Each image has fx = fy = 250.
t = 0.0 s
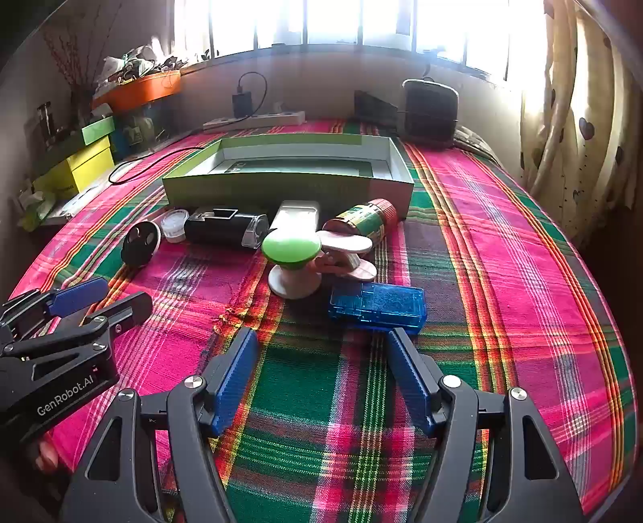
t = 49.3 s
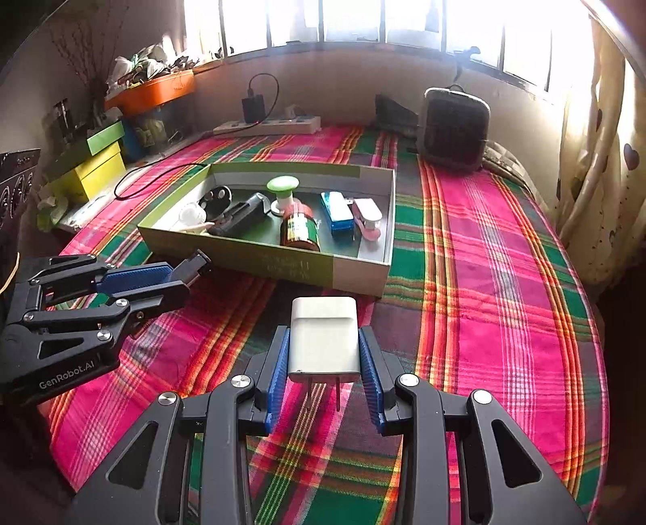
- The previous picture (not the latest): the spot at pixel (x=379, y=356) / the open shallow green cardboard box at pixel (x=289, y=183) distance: 0.150 m
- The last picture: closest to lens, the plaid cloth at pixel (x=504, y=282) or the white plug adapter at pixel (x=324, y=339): the white plug adapter
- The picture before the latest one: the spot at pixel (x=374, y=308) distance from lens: 0.124 m
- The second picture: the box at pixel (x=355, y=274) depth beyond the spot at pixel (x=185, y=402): 0.101 m
